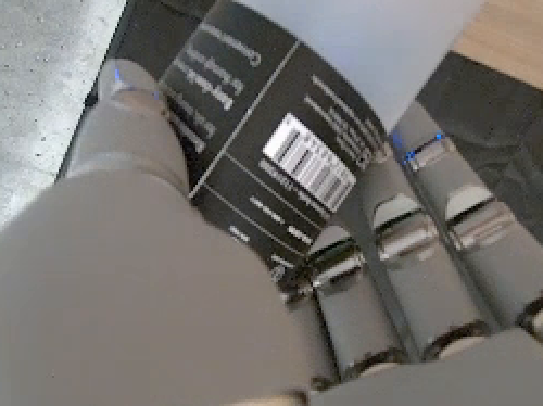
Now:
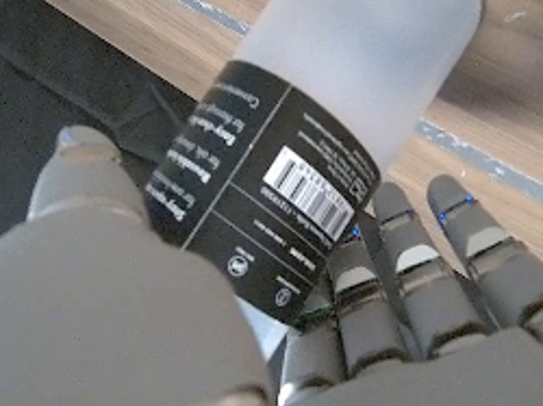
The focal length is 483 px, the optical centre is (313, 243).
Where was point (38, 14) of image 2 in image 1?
out of view
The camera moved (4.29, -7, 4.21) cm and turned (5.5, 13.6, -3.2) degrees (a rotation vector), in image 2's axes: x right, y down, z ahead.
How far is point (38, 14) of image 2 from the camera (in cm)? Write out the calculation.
Match in image 1: out of view, so can't triangulate
Estimated depth ≈ 82.5 cm
